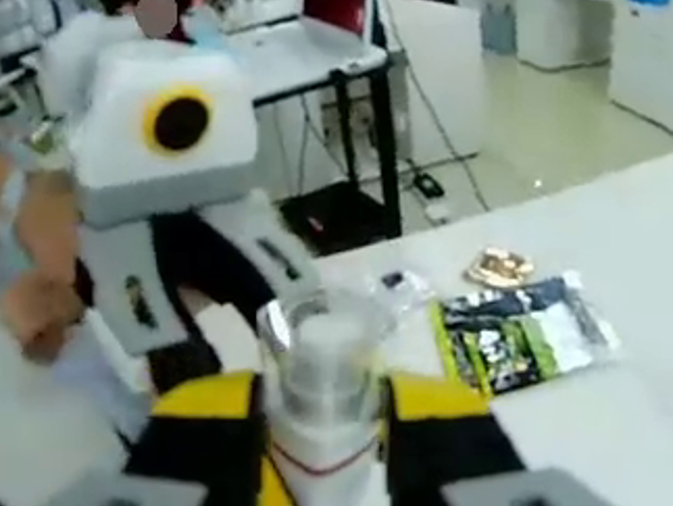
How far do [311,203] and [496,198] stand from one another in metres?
0.821

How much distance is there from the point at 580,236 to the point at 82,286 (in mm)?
480

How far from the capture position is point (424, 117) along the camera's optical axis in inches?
76.33

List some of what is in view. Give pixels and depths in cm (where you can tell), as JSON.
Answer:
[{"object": "clear pump bottle", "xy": [323, 405]}, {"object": "green packet", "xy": [524, 338], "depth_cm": 35.3}]

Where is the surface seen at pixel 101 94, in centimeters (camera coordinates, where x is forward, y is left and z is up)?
(11.9, 7.6, 4.8)

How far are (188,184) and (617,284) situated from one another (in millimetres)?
412

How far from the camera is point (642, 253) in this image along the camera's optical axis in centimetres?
40.2

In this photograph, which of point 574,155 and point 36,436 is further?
point 574,155

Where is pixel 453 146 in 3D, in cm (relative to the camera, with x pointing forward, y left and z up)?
(207.1, -58.3, 51.6)

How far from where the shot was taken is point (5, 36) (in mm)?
3534

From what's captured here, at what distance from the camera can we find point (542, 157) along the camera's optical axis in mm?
2070

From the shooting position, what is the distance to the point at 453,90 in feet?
6.152

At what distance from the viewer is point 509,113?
2.543 metres

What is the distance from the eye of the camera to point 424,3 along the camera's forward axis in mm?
2033

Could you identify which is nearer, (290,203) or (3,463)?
(3,463)

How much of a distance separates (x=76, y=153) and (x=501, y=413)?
320 mm

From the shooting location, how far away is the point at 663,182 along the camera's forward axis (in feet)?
1.620
